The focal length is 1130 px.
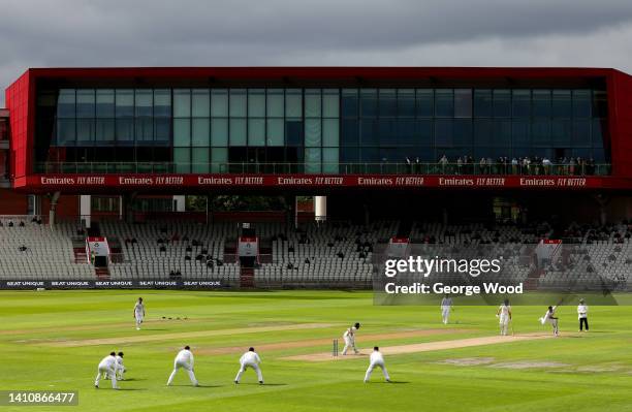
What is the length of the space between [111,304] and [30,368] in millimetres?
38112

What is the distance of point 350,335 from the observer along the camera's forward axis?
140 feet

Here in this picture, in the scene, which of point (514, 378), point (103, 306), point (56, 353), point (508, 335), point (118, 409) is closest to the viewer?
point (118, 409)

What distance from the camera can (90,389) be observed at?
3331 cm

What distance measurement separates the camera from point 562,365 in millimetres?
39719

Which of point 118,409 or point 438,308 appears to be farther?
point 438,308

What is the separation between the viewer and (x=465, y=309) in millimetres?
73250

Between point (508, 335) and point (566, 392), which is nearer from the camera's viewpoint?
point (566, 392)

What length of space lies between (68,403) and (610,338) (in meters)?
27.8

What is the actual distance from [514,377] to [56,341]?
2172 centimetres

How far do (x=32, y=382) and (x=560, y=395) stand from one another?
15.9 m

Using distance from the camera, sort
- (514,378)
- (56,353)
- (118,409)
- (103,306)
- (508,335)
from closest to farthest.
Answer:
(118,409), (514,378), (56,353), (508,335), (103,306)

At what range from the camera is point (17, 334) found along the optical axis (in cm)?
5247

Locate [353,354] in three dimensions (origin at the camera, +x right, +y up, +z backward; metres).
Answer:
(1.43, -5.66, -43.06)

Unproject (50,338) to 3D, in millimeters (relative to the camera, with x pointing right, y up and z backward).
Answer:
(-11874, -5903, -50562)

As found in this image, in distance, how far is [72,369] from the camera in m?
38.5

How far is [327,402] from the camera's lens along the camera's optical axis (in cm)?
3111

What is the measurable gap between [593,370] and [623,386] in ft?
14.3

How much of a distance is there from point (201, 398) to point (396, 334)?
73.4ft

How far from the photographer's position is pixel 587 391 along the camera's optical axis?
32969mm

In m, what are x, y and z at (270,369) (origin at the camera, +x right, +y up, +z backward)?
(-1.57, -5.58, -38.75)

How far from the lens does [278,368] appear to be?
39062 mm

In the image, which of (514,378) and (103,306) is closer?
(514,378)
